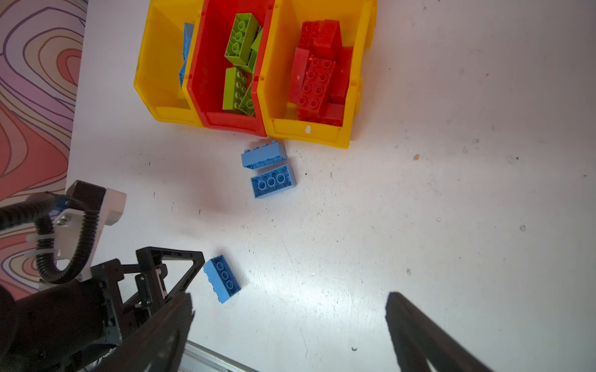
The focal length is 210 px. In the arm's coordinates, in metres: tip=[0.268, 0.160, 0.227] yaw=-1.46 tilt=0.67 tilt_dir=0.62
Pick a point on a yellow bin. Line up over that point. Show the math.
Yellow bin: pixel (278, 114)
Where the gripper would land: (339, 239)
Offset right in the picture ≈ -0.079 m
Offset up in the picture ≈ 0.171 m
Picture right, in the arm's axes = (cos(yaw), sin(yaw)) = (cos(-1.46), sin(-1.46)) = (0.111, -0.994)
Picture up, in the arm's axes = (-sin(yaw), cos(yaw)) = (0.994, 0.111)
Move = offset right × picture right + offset up × picture up = -0.079 × (0.111, -0.994) + 0.171 × (0.994, 0.111) = (0.161, 0.098) m
New position = tip + move = (0.268, 0.160) + (0.161, 0.098) = (0.429, 0.258) m
Distance to move = √(0.161² + 0.098²) = 0.188 m
Lined up before the move (within 0.02 m)? 0.188 ≥ 0.02, so no
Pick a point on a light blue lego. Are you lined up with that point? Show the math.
Light blue lego: pixel (278, 180)
Where the gripper would land: (339, 239)
Offset right in the picture ≈ -0.085 m
Offset up in the picture ≈ 0.081 m
Picture right, in the arm's axes = (cos(yaw), sin(yaw)) = (cos(-1.46), sin(-1.46)) = (0.111, -0.994)
Picture up, in the arm's axes = (-sin(yaw), cos(yaw)) = (0.994, 0.111)
Move = offset right × picture right + offset up × picture up = -0.085 × (0.111, -0.994) + 0.081 × (0.994, 0.111) = (0.071, 0.093) m
New position = tip + move = (0.268, 0.160) + (0.071, 0.093) = (0.339, 0.253) m
Distance to move = √(0.071² + 0.093²) = 0.117 m
Lined up (within 0.02 m)? 0.117 ≥ 0.02, so no
